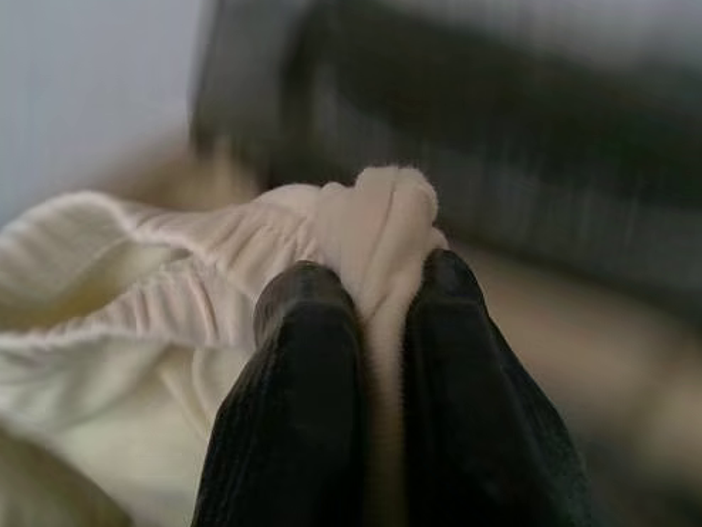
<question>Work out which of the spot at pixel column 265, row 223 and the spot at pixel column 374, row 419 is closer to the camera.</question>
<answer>The spot at pixel column 374, row 419</answer>
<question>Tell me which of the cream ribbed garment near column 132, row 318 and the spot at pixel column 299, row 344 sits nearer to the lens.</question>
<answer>The spot at pixel column 299, row 344</answer>
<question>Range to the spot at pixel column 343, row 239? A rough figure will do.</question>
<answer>9 centimeters</answer>
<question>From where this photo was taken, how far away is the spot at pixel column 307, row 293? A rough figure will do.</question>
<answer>7 centimeters</answer>
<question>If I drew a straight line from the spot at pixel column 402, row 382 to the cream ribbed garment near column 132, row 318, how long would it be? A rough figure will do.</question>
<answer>6 centimeters</answer>
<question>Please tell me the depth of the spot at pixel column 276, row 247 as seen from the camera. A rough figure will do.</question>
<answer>10 centimeters</answer>
